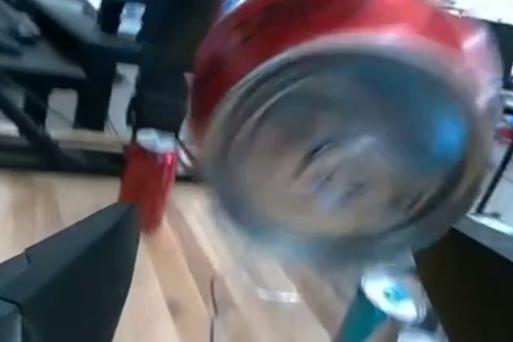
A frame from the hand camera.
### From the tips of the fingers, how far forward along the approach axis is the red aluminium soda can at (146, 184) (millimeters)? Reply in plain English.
In the pointing direction, the distance still to close between the jaws and the red aluminium soda can at (146, 184) is 395 millimeters.

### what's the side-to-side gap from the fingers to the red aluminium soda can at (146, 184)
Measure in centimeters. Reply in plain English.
The left-right offset of the red aluminium soda can at (146, 184) with respect to the end effector is 11.9 centimeters to the left.

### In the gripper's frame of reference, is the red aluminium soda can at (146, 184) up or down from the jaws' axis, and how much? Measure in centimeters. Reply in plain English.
The TCP, moving up or down in the tool frame to center on the red aluminium soda can at (146, 184), needs to go 18.0 centimeters down.

